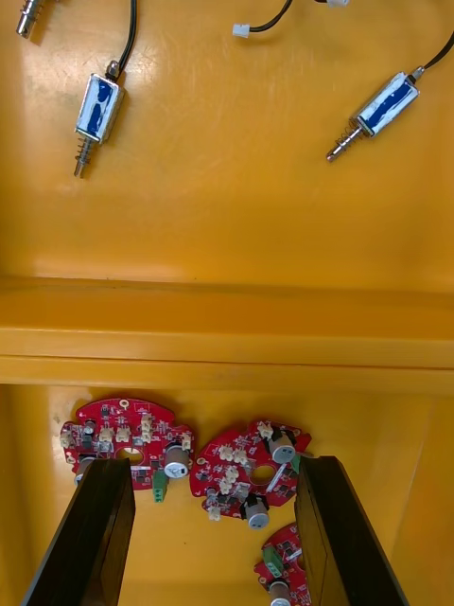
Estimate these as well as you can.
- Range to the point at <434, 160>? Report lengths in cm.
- 21.5 cm
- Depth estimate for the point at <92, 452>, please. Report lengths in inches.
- 10.2 in
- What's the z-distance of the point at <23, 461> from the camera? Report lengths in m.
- 0.272 m
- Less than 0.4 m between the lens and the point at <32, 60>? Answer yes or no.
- Yes
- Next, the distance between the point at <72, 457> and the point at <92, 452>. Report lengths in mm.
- 16 mm
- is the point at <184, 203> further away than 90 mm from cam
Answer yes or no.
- Yes
